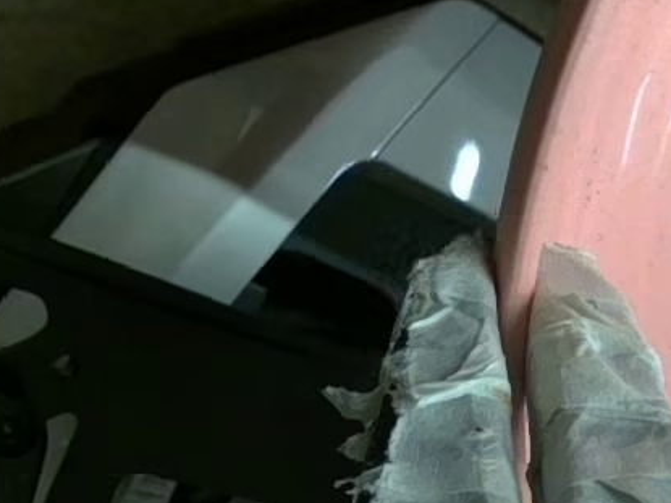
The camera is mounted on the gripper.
Tell me which of the spot at pixel (133,25) and the spot at pixel (417,209) sits nearer to the lens. Answer: the spot at pixel (417,209)
Give the depth of the spot at pixel (337,154) relative to the camera. Answer: 19.3 inches
Say the depth of the spot at pixel (432,67). Answer: 19.5 inches
Taking depth into account, what's the distance between the spot at pixel (277,186) and the spot at pixel (337,154)? Answer: 1.2 inches
The spot at pixel (356,122) closer than 10 inches to the lens? Answer: nope
What depth would a depth sensor at the camera report for the spot at pixel (277,186)? Answer: 19.1 inches
I'm wondering how far the spot at pixel (432,67) is from the spot at pixel (133,25). Answer: 11.8 inches
How much distance lies between the spot at pixel (417,209) and the spot at pixel (356,122), point to point? Answer: 2.5 inches
